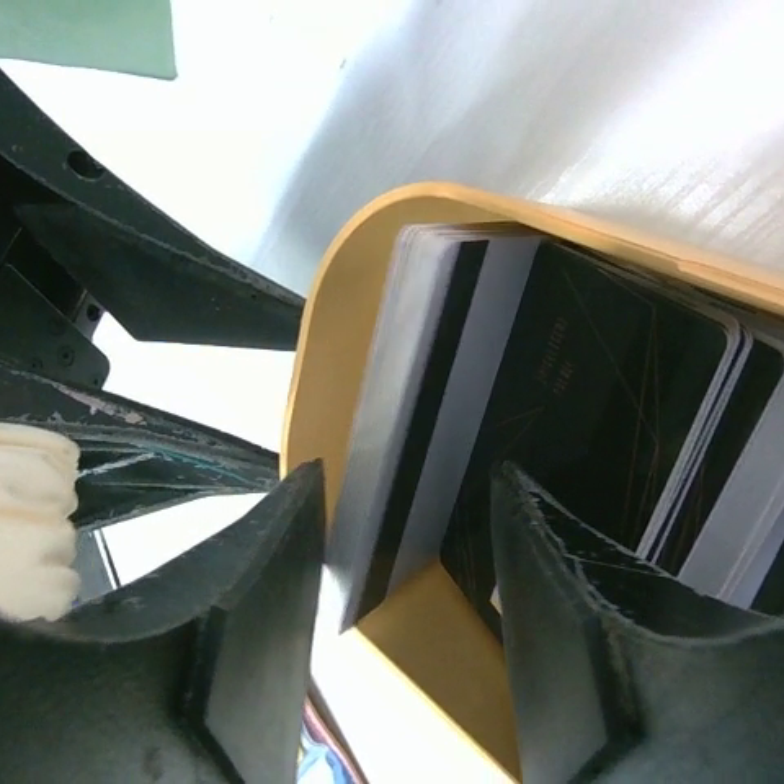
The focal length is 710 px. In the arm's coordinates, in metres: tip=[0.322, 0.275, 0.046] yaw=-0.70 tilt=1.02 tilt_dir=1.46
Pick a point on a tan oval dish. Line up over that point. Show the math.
Tan oval dish: pixel (317, 351)
Spot straight below the gripper: (449, 464)
Error right in the image ≈ -0.030 m
Error up in the image ≈ 0.025 m
Image right, in the arm's axes = (cos(yaw), sin(yaw)) = (cos(-0.70), sin(-0.70)) = (0.765, -0.644)
Image up, in the arm's axes = (-sin(yaw), cos(yaw)) = (0.644, 0.765)
Move = error right · image right + error up · image up = -0.030 · (0.765, -0.644) + 0.025 · (0.644, 0.765) = (-0.007, 0.038) m
Target = tip + move = (0.322, 0.275) + (-0.007, 0.038) = (0.315, 0.313) m
Distance to move = √((-0.007)² + 0.038²) = 0.039 m
Lined up before moving (within 0.02 m)? 0.039 ≥ 0.02, so no
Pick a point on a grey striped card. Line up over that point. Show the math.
Grey striped card: pixel (420, 409)
Spot straight below the gripper: (449, 464)
Error right in the image ≈ -0.001 m
Error up in the image ≈ 0.014 m
Image right, in the arm's axes = (cos(yaw), sin(yaw)) = (cos(-0.70), sin(-0.70)) = (0.765, -0.644)
Image up, in the arm's axes = (-sin(yaw), cos(yaw)) = (0.644, 0.765)
Move = error right · image right + error up · image up = -0.001 · (0.765, -0.644) + 0.014 · (0.644, 0.765) = (0.008, 0.011) m
Target = tip + move = (0.322, 0.275) + (0.008, 0.011) = (0.330, 0.286) m
Distance to move = √(0.008² + 0.011²) = 0.014 m
Lined up before moving (within 0.02 m)? 0.014 < 0.02, so yes
